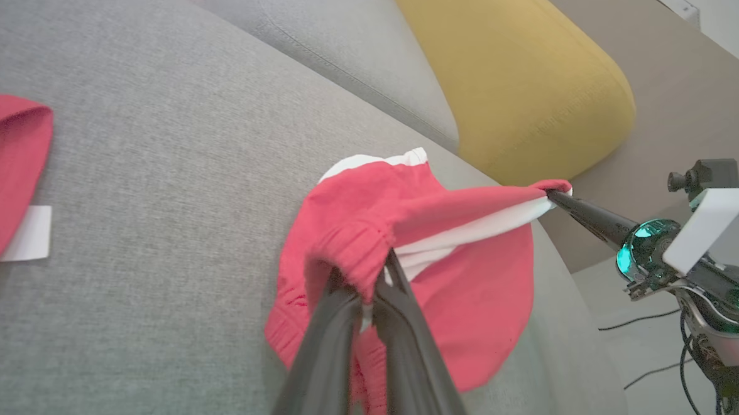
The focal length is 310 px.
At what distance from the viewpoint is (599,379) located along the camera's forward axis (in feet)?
1.388

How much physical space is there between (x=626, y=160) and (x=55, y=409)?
1097 mm

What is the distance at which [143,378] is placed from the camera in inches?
4.64

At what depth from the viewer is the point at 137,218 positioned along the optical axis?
14.7 centimetres

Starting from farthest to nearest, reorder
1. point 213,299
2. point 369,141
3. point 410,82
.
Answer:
point 410,82 → point 369,141 → point 213,299

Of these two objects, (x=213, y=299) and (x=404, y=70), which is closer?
(x=213, y=299)

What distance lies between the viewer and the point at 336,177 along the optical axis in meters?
0.238

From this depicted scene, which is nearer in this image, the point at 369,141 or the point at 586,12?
the point at 369,141

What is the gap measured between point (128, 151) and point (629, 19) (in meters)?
1.249

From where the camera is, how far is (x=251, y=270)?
170 millimetres

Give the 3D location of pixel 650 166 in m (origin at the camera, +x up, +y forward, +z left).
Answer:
(0.106, 0.773, -0.723)

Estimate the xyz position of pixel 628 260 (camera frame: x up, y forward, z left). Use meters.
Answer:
(-0.044, 0.251, -0.219)

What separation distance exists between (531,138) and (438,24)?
0.571m

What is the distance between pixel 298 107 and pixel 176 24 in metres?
0.118

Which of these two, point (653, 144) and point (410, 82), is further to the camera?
point (653, 144)

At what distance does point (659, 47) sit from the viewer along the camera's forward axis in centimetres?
80.7

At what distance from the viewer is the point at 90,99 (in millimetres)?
165

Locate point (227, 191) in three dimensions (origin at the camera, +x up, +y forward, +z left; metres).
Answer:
(0.010, 0.188, 0.087)

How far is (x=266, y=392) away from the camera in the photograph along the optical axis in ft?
0.475

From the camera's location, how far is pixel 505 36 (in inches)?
32.85

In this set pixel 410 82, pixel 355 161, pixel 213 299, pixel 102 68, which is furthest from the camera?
pixel 410 82

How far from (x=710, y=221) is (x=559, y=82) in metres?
0.596

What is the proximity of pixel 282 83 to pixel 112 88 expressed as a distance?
152 mm
